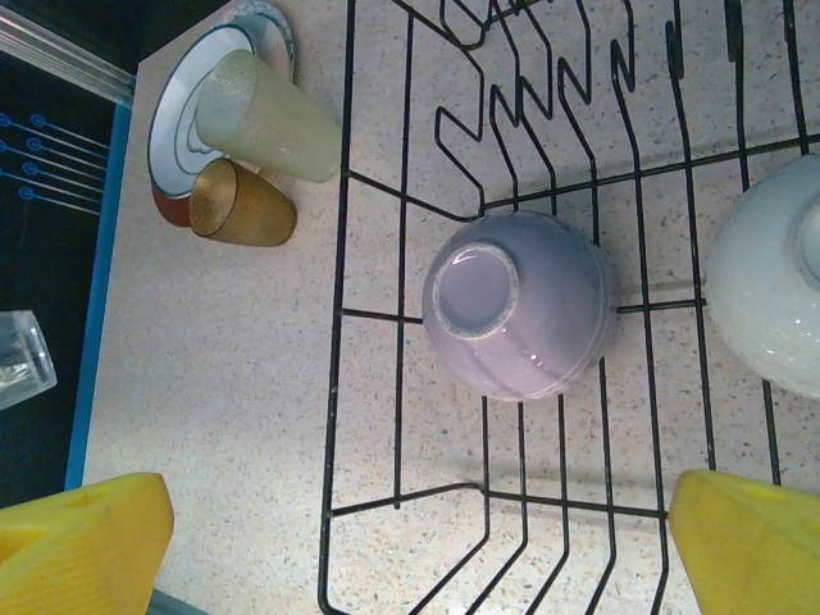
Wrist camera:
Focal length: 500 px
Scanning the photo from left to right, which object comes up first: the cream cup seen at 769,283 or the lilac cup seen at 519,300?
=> the lilac cup
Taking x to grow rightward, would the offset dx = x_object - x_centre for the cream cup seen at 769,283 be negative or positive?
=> positive
